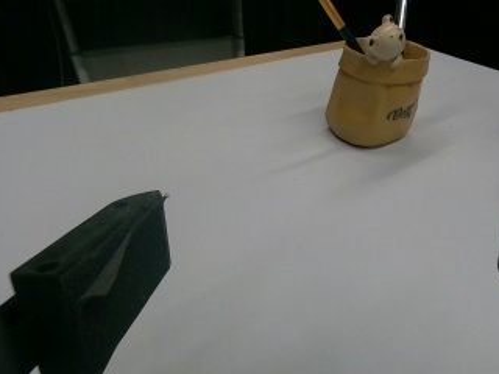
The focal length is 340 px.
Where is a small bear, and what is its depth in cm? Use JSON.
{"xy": [385, 42], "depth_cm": 24.4}
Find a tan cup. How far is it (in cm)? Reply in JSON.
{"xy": [373, 100], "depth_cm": 27.7}
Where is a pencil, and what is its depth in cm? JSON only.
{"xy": [348, 36], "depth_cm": 27.9}
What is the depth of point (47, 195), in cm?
22.8
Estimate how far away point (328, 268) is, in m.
0.194
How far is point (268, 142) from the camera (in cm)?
30.4
